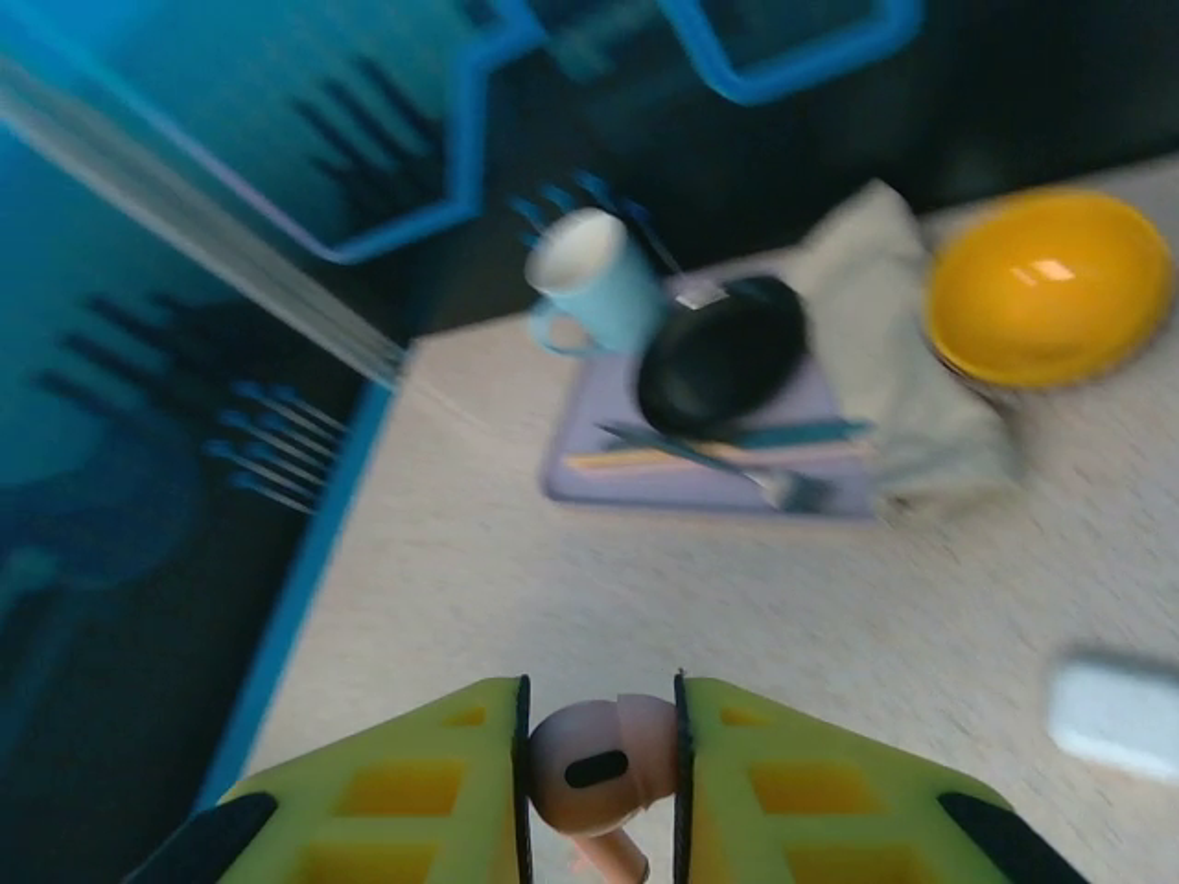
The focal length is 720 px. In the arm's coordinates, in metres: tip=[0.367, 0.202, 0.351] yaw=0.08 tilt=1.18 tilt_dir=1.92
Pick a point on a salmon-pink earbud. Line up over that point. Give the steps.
Salmon-pink earbud: pixel (590, 759)
Going straight down, the gripper lands at: (602, 717)
Offset right in the picture ≈ 0.003 m
Offset up in the picture ≈ -0.007 m
Picture right, in the arm's axes = (cos(yaw), sin(yaw)) = (cos(0.08), sin(0.08)) = (0.997, 0.080)
Picture up, in the arm's axes = (-sin(yaw), cos(yaw)) = (-0.080, 0.997)
Move = offset right × picture right + offset up × picture up = 0.003 × (0.997, 0.080) + (-0.007) × (-0.080, 0.997) = (0.004, -0.007) m
New position = tip + move = (0.367, 0.202) + (0.004, -0.007) = (0.371, 0.195) m
Length of the move = √(0.004² + (-0.007)²) = 0.008 m
Lined up already (within 0.02 m)? 0.008 < 0.02, so yes
